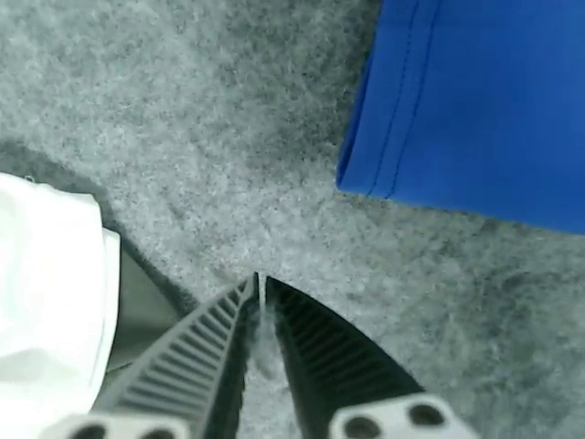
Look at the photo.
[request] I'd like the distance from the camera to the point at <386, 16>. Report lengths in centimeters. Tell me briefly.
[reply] Its depth is about 12.9 cm.
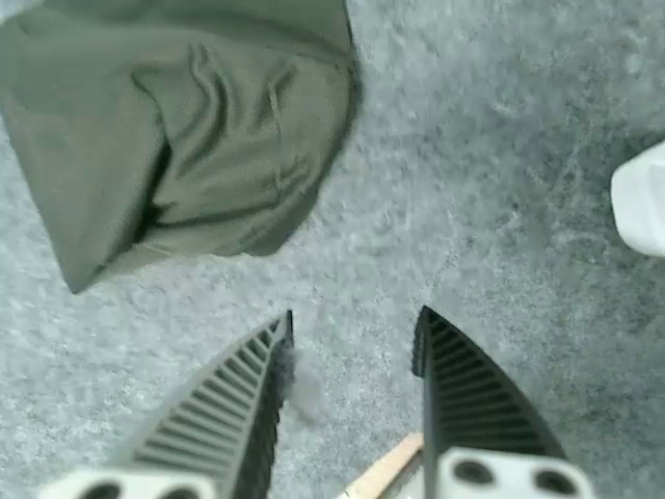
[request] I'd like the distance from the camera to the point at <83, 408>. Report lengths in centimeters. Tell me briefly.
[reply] Its depth is about 27.1 cm.
